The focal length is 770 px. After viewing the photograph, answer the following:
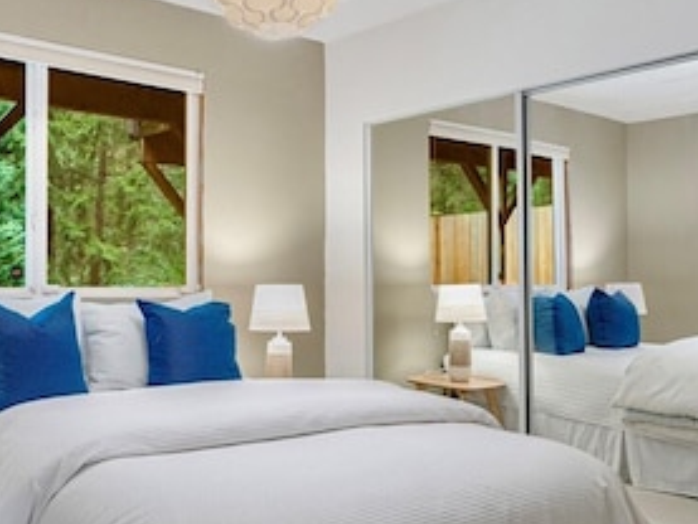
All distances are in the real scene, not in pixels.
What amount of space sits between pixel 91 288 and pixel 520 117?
7.17 feet

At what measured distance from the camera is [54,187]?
3464 millimetres

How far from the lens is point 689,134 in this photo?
3399 mm

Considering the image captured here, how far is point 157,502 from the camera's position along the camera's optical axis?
5.06ft

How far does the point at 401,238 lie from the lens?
436 centimetres

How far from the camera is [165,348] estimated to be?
3074 millimetres

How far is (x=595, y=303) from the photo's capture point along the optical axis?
3.66m

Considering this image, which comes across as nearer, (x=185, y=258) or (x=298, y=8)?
(x=298, y=8)

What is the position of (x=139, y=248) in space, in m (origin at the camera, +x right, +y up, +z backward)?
(-1.08, 0.07, -3.84)

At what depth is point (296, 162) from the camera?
4535 millimetres

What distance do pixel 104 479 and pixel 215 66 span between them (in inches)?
115

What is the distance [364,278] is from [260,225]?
2.19 ft

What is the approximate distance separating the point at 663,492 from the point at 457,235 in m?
1.45

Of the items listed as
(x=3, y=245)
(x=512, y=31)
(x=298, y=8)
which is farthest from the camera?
(x=512, y=31)

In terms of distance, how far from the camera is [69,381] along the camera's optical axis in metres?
2.67

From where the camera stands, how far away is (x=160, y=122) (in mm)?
3979

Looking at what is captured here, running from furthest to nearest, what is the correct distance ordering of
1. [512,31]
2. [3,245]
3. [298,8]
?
[512,31] > [3,245] > [298,8]

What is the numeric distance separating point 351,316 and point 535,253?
45.0 inches

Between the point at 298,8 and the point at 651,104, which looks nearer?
the point at 298,8

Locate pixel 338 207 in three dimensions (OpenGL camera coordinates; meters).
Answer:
(-0.09, 0.32, -4.62)

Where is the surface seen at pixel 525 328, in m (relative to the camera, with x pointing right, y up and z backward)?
(0.79, -0.32, -3.89)

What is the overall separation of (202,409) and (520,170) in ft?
7.43

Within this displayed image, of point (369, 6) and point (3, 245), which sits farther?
point (369, 6)
